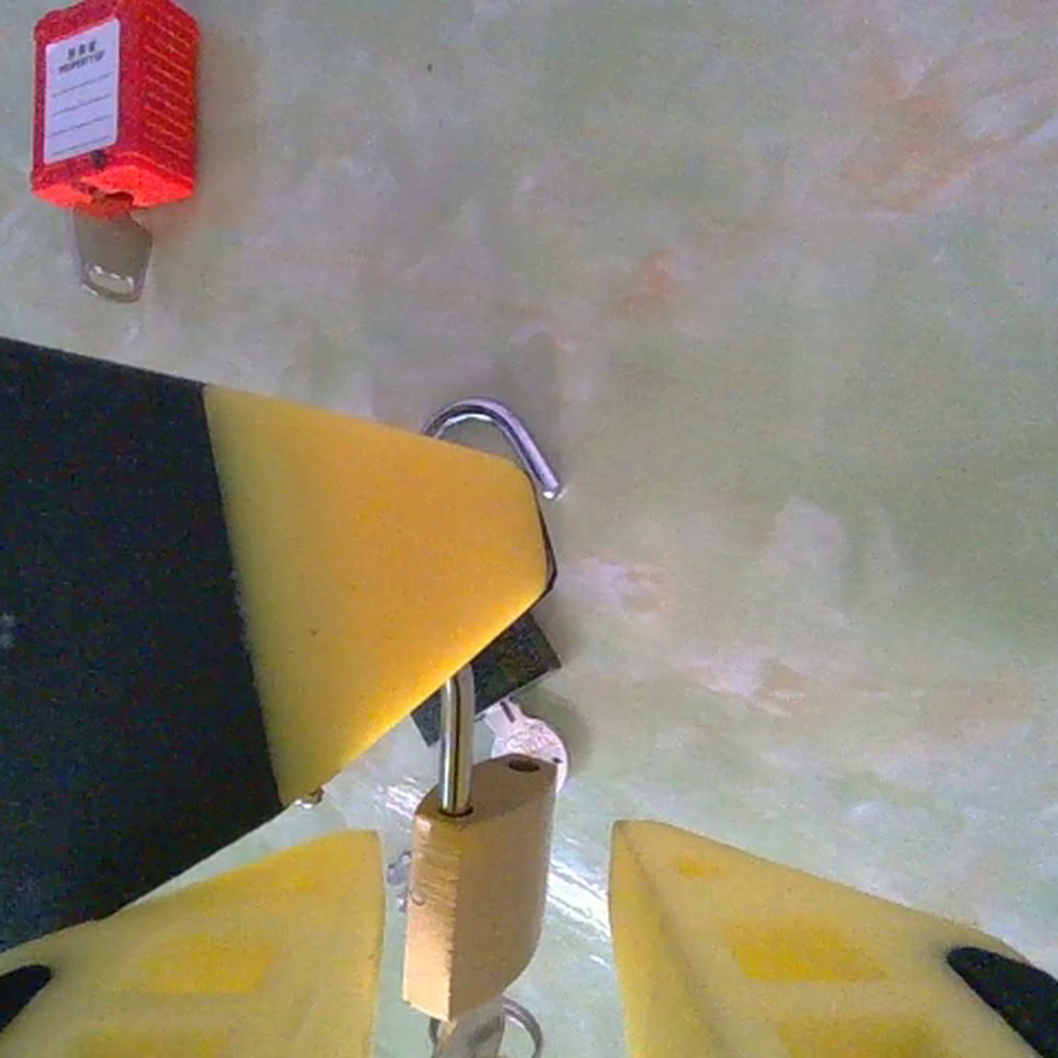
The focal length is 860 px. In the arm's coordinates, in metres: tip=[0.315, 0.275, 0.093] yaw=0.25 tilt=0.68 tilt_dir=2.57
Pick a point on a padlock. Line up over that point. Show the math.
Padlock: at (479, 882)
Spot straight below the gripper: (496, 866)
Gap right in the picture ~ -0.001 m
Gap up in the picture ~ -0.002 m
Picture right, in the arm's axes = (cos(yaw), sin(yaw)) = (cos(0.25), sin(0.25)) = (0.969, 0.247)
Picture up, in the arm's axes = (-sin(yaw), cos(yaw)) = (-0.247, 0.969)
Move = gap right * picture right + gap up * picture up = -0.001 * (0.969, 0.247) + (-0.002) * (-0.247, 0.969) = (0.000, -0.002) m
New position = tip + move = (0.315, 0.275) + (0.000, -0.002) = (0.315, 0.273) m
Length of the move = sqrt(0.000**2 + (-0.002)**2) = 0.002 m
Already lined up (within 0.02 m)? 0.002 < 0.02, so yes
